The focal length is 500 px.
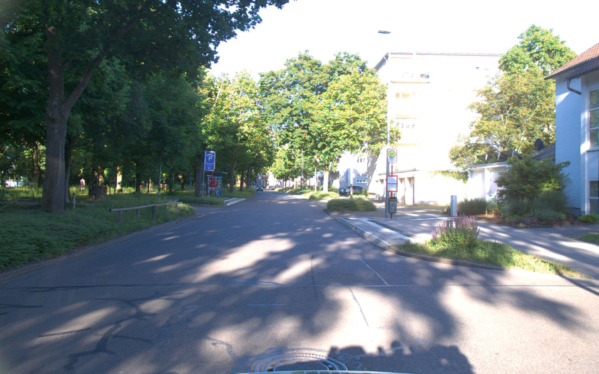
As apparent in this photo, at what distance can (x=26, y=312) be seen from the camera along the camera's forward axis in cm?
608

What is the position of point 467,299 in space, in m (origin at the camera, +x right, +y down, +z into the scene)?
(2.23, 1.51, 6.89)

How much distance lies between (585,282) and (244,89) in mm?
49593

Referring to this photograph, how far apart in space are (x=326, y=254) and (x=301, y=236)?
4006 millimetres

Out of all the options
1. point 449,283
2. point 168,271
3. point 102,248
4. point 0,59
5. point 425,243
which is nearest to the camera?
point 449,283

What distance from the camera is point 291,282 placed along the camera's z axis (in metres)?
8.07

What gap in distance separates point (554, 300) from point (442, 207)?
2379 cm

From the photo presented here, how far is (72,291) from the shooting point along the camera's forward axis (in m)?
7.26

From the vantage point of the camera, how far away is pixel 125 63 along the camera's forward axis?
14250 mm

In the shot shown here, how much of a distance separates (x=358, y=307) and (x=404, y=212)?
66.5 ft

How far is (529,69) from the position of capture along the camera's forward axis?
144ft

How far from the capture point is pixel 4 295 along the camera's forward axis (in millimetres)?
7101

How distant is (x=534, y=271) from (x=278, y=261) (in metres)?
4.77

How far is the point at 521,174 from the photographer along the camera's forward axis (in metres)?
21.3

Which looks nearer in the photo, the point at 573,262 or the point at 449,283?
the point at 449,283

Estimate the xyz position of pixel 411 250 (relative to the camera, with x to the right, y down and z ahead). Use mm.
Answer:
(2438, 1450, 11517)

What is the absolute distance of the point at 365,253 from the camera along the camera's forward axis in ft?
37.3

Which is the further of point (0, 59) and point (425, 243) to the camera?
point (0, 59)

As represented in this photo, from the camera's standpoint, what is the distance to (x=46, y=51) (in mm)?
13018

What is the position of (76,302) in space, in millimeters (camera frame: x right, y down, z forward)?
(-2989, 1484, 6606)

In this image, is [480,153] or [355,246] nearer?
[355,246]

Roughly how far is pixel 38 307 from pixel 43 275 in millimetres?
2675

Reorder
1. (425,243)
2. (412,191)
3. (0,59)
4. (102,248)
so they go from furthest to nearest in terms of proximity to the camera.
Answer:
(412,191) → (0,59) → (102,248) → (425,243)
